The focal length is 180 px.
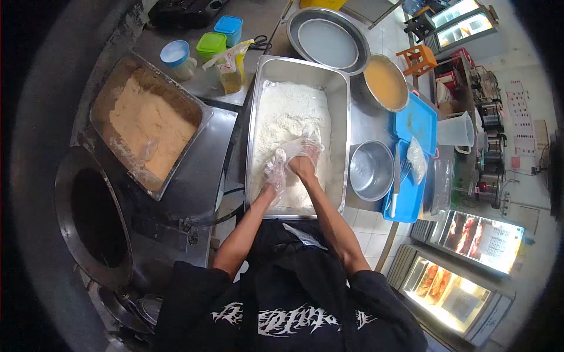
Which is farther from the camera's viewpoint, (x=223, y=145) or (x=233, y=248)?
(x=223, y=145)

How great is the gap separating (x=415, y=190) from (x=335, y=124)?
0.663 meters

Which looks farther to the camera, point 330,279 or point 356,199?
point 356,199

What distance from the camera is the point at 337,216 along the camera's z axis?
0.447 m

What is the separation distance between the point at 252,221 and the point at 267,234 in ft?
0.228

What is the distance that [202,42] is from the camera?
453mm

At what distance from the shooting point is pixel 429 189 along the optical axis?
894mm

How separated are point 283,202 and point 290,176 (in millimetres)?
90

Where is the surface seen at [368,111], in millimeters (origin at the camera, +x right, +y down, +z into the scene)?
(389, -306, 768)

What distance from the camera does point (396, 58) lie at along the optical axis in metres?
1.746

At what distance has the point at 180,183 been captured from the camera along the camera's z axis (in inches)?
22.36

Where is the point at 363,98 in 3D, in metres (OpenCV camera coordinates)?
(0.371, -0.370, 0.763)

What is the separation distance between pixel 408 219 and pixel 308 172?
75.0 centimetres

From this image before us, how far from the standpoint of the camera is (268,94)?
637 mm

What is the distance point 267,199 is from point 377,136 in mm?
586

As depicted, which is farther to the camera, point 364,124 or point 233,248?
point 364,124

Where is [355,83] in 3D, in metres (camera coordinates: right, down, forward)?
(0.330, -0.438, 0.746)

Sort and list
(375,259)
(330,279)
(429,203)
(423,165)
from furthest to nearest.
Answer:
(375,259), (429,203), (423,165), (330,279)

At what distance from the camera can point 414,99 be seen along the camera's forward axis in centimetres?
77.6

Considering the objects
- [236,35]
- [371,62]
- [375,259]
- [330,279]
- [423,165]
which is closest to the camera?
[330,279]

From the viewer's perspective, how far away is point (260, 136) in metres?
0.608

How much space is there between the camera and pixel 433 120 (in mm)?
828

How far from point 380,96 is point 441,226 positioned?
2.037m
